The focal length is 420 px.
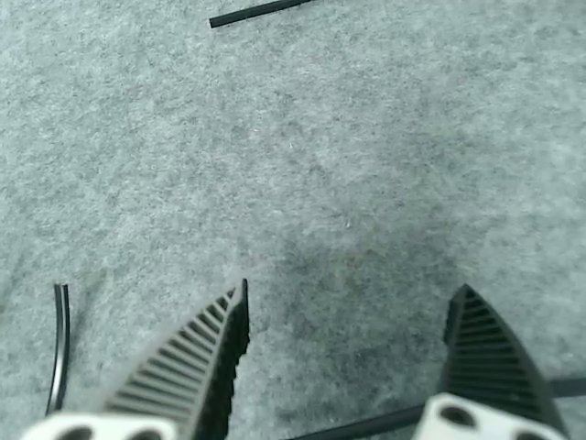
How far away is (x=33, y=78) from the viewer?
0.645 ft

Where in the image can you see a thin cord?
(59, 348)

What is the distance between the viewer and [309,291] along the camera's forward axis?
146mm

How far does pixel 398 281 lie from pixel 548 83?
8.9 cm

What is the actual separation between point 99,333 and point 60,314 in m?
0.02

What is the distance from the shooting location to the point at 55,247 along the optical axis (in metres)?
0.17

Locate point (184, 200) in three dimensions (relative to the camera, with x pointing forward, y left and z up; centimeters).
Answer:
(16.6, 3.9, 0.7)

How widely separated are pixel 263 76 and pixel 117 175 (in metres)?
0.07

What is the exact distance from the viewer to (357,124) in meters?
0.16

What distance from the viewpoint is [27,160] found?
18.4 cm

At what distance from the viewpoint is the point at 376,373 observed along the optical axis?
13.7 centimetres

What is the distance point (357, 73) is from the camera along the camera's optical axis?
0.530ft

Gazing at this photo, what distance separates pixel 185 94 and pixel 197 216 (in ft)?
0.19

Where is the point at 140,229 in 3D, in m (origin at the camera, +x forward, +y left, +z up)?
(0.167, 0.057, -0.005)

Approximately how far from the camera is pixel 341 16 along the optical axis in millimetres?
174
